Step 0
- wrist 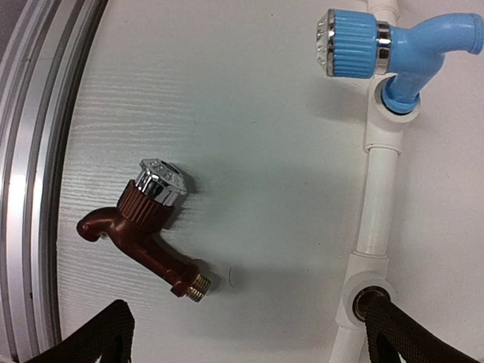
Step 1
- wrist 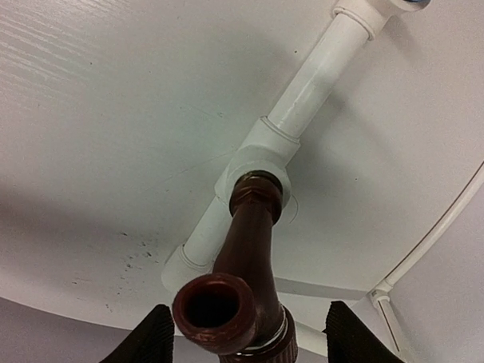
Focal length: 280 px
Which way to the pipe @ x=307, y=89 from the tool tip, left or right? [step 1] right
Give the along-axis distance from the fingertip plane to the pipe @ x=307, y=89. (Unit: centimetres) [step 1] 11
